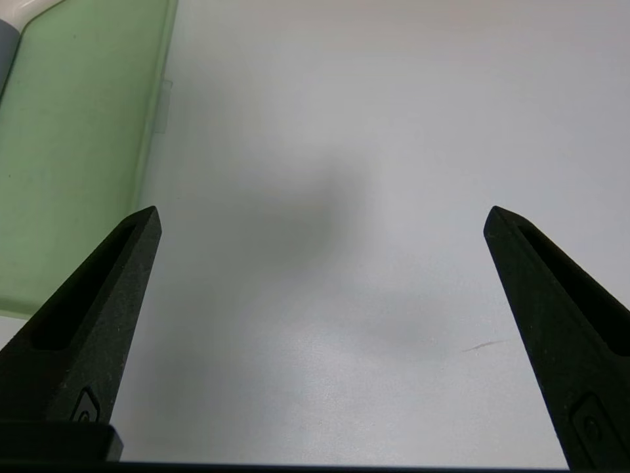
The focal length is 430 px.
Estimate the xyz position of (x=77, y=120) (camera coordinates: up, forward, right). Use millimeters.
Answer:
(65, 227, -132)

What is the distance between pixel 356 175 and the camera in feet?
0.80

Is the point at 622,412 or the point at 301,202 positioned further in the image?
the point at 301,202

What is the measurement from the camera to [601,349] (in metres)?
0.07

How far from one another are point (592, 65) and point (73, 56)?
1.004 ft

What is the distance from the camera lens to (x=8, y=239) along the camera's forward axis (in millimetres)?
218

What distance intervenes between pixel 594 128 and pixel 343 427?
0.747 feet

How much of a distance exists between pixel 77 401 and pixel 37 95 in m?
0.23

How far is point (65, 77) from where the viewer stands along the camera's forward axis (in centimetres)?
22.9

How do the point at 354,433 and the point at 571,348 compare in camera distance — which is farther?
the point at 354,433

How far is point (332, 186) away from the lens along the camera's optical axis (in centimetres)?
24.2

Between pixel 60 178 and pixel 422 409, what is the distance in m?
0.23

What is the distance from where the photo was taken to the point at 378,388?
9.21 inches

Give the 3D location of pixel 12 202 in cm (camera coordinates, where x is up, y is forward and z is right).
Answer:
(1.8, 21.9, -16.5)

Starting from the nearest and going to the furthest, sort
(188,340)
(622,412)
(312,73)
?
(622,412) → (188,340) → (312,73)

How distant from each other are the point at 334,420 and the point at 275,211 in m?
0.12

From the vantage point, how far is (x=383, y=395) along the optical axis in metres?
0.23

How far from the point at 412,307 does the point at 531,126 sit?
12.9cm

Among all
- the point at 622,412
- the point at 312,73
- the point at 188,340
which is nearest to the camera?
the point at 622,412

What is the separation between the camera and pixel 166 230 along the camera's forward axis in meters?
0.23

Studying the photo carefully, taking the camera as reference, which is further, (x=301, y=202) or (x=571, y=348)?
(x=301, y=202)

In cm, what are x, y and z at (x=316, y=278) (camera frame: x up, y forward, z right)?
(-2.3, 23.6, 0.0)

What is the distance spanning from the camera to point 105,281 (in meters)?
0.08
